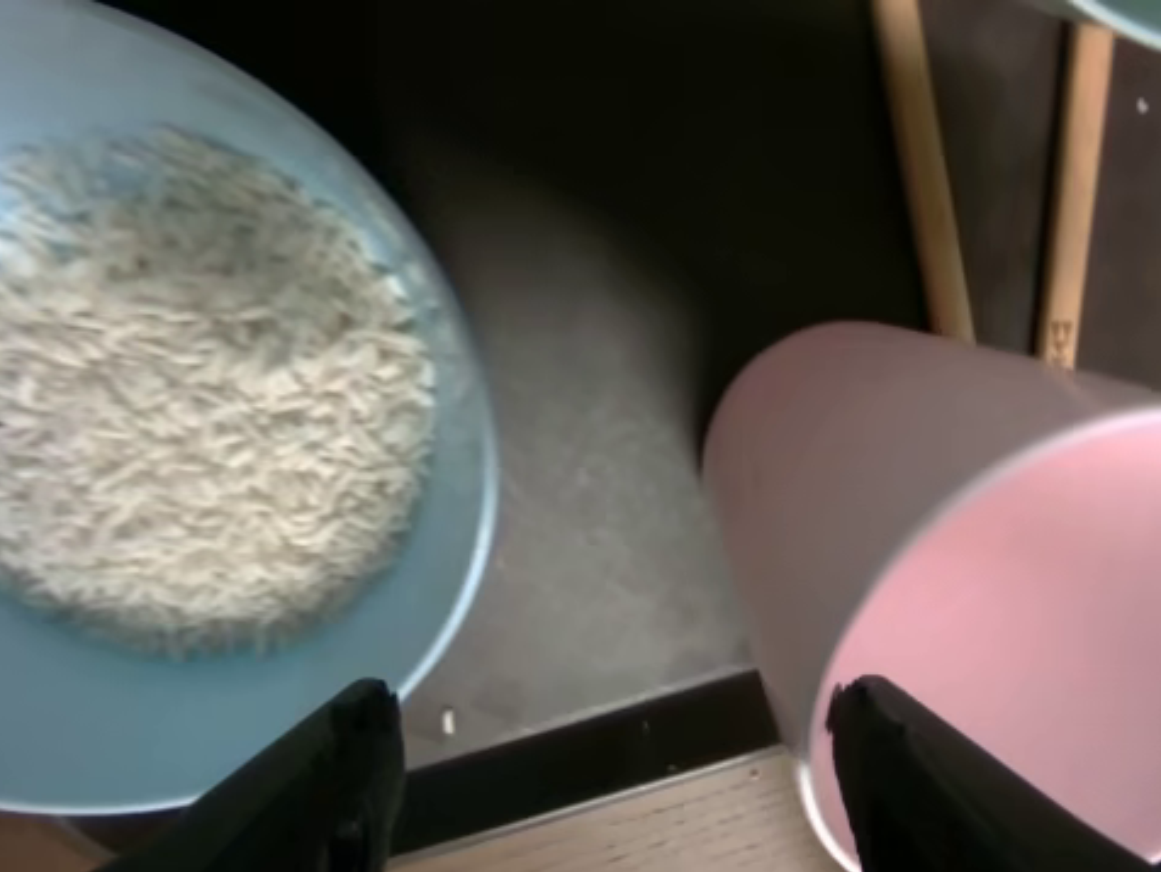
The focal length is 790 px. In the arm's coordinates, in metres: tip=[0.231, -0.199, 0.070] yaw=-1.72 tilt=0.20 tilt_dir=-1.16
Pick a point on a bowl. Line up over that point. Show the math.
Bowl: at (3, 714)
Going straight down, the gripper lands at: (543, 474)
Error right in the picture ≈ -0.094 m
Error up in the picture ≈ -0.025 m
Picture right, in the arm's axes = (cos(yaw), sin(yaw)) = (cos(-1.72), sin(-1.72)) = (-0.149, -0.989)
Picture up, in the arm's axes = (-sin(yaw), cos(yaw)) = (0.989, -0.149)
Move = error right × picture right + error up × picture up = -0.094 × (-0.149, -0.989) + (-0.025) × (0.989, -0.149) = (-0.011, 0.097) m
Goal = tip + move = (0.231, -0.199) + (-0.011, 0.097) = (0.220, -0.102) m
Length of the move = √((-0.011)² + 0.097²) = 0.098 m
Already lined up (within 0.02 m)? 0.098 ≥ 0.02, so no
